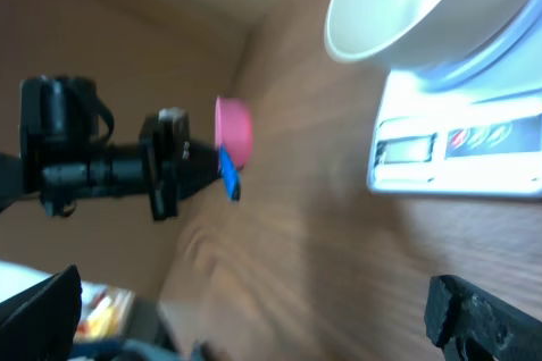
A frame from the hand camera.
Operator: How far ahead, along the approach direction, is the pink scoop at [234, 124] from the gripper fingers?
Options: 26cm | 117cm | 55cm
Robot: 26cm
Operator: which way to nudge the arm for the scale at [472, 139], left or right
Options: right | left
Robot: right
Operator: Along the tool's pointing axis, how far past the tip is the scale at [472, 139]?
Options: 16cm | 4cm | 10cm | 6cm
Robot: 16cm
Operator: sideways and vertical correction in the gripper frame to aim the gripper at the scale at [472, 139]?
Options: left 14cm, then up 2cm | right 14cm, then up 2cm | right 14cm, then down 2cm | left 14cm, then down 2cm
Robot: right 14cm, then down 2cm
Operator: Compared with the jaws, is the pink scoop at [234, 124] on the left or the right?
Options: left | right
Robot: left
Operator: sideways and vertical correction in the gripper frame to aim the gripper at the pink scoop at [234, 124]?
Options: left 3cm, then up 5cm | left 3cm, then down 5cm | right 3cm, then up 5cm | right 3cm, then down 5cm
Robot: left 3cm, then down 5cm
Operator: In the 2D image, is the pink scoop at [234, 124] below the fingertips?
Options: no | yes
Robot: no
